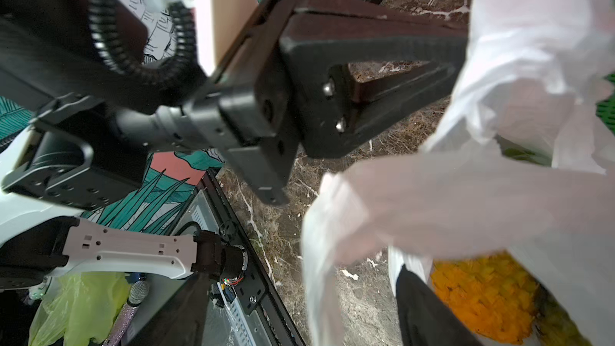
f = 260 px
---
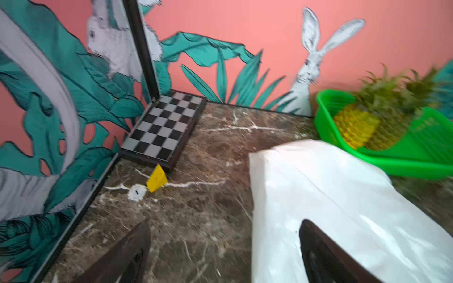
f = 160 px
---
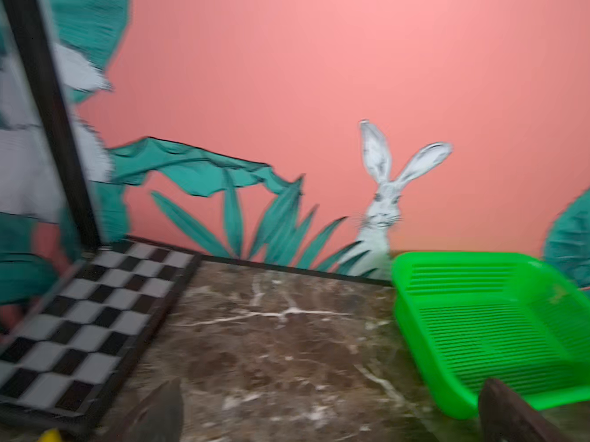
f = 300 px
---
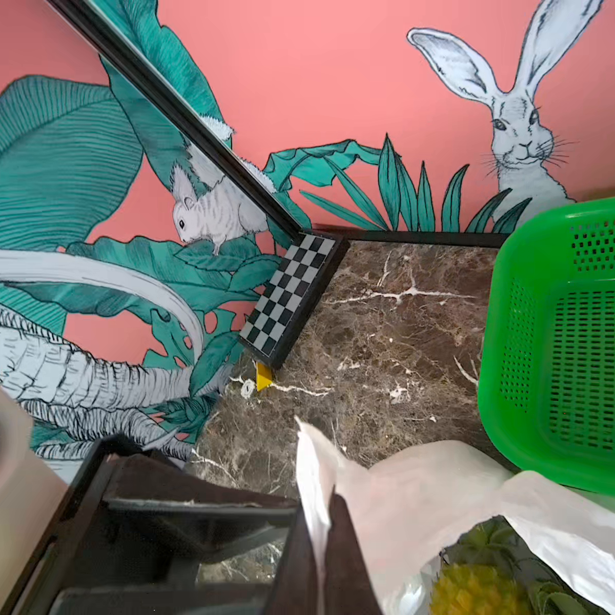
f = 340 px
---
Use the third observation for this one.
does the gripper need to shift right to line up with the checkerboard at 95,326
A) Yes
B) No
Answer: B) No
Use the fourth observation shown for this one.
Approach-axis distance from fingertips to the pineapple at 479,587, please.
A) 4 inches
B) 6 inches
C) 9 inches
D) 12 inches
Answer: A) 4 inches
